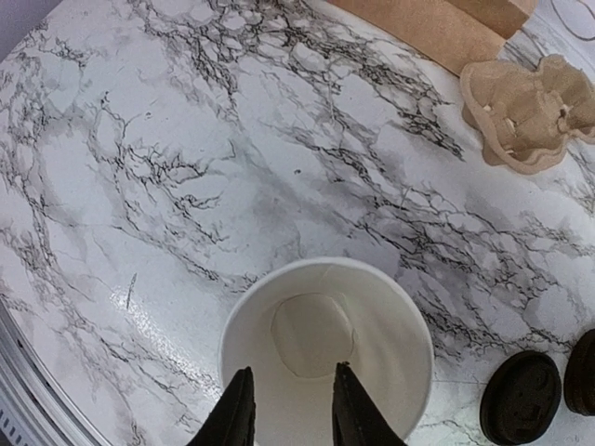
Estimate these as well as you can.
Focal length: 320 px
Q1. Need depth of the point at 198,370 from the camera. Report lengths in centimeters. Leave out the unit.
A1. 21.2

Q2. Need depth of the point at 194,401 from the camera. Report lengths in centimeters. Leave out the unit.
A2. 20.6

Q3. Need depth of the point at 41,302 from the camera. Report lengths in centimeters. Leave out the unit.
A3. 22.2

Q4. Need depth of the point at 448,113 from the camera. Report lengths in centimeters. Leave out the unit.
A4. 25.6

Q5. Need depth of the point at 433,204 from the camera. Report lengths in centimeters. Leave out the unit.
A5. 23.8

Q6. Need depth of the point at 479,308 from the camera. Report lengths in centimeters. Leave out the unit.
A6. 21.9

